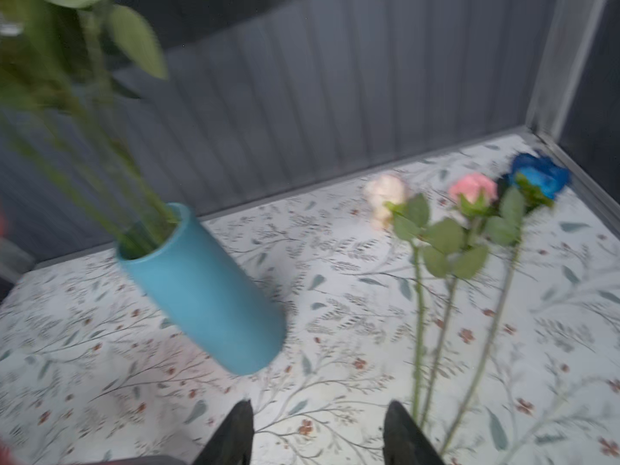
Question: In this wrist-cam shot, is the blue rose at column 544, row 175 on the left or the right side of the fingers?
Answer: right

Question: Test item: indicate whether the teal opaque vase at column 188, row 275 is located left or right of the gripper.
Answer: left

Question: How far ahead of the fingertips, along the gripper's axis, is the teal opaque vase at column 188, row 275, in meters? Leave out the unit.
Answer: 0.155

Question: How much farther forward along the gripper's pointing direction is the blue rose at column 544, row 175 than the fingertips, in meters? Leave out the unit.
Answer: 0.309

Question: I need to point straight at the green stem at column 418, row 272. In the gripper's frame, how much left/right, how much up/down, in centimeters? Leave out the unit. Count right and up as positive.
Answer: [13.0, -11.0]

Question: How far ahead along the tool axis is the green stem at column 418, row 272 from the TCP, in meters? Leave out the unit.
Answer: 0.284

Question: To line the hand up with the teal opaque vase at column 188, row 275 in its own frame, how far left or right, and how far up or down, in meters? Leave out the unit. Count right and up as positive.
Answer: [-0.117, -0.041]

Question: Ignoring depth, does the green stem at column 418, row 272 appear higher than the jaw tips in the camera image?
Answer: yes

